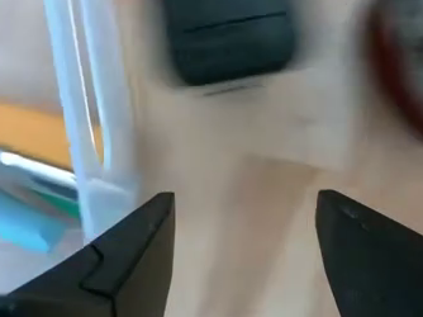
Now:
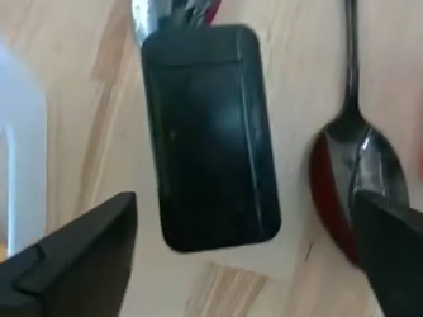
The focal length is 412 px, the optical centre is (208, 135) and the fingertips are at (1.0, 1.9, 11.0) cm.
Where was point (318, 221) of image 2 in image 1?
[377, 96]
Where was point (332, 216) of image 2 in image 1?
[394, 82]
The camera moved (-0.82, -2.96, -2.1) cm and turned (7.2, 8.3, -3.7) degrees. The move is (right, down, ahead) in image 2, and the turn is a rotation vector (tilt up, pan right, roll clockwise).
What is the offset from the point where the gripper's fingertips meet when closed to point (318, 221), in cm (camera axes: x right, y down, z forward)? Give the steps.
Match in image 1: (377, 96)
Lens distortion: small
With the camera's turn undone = (377, 96) rotated by (-7.2, -8.3, 3.7) degrees = (311, 157)
Shift in y = 157 - 221 = -64 px
Pixels from centre = 157 - 135 = 22 px
Depth = (focal length · move down - pixels from centre · move ahead) / shift = (412 · (-2.96) - 22 · (-2.1)) / (-64) = (-1219.52 - (-46.2)) / (-64) = -1173.32 / (-64) = 18.3 cm
Right of the camera = (x - centre x) · depth / focal length = (318 - 208) · 18.3 / 412 = 4.9 cm
Down from the camera = (y - centre y) · depth / focal length = (221 - 135) · 18.3 / 412 = 3.8 cm
Offset = (right, down, depth) - fingertips = (4.9, 3.8, 18.3) - (1.0, 1.9, 11.0) = (3.9, 1.9, 7.3) cm
Between the fingers? no
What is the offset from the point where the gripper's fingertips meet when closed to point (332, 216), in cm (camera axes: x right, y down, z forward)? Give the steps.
Match in image 1: (394, 82)
Lens distortion: small
With the camera's turn undone = (394, 82) rotated by (-7.2, -8.3, 3.7) degrees = (326, 145)
Shift in y = 145 - 216 = -71 px
Pixels from centre = 145 - 135 = 10 px
Depth = (focal length · move down - pixels from centre · move ahead) / shift = (412 · (-2.96) - 10 · (-2.1)) / (-71) = (-1219.52 - (-21)) / (-71) = -1198.52 / (-71) = 16.9 cm
Right of the camera = (x - centre x) · depth / focal length = (332 - 208) · 16.9 / 412 = 5.1 cm
Down from the camera = (y - centre y) · depth / focal length = (216 - 135) · 16.9 / 412 = 3.3 cm
Offset = (right, down, depth) - fingertips = (5.1, 3.3, 16.9) - (1.0, 1.9, 11.0) = (4.1, 1.4, 5.9) cm
Between the fingers? no
